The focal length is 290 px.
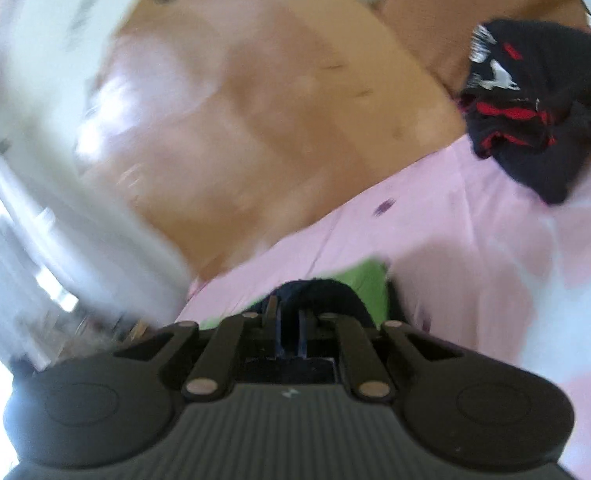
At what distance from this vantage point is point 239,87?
1.322 feet

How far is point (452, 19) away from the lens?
0.24 metres

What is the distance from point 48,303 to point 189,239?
3.331ft

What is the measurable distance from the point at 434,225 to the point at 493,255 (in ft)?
0.34

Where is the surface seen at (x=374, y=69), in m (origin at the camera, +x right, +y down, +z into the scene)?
(0.102, -0.222, 0.324)

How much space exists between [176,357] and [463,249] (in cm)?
26.4

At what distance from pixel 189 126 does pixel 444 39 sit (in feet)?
1.41

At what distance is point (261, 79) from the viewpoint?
386 millimetres

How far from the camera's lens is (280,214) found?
53.8 centimetres

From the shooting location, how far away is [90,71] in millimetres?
425

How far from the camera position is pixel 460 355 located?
6.6cm

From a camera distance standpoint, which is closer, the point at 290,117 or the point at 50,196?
the point at 290,117

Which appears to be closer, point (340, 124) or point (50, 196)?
point (340, 124)

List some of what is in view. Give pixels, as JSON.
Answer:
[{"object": "dark garment", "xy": [314, 291]}]

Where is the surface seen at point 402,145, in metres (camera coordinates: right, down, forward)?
(0.149, -0.133, 0.375)

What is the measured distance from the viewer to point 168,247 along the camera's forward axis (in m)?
0.74

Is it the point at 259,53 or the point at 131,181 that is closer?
the point at 259,53

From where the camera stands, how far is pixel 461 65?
27.1 centimetres
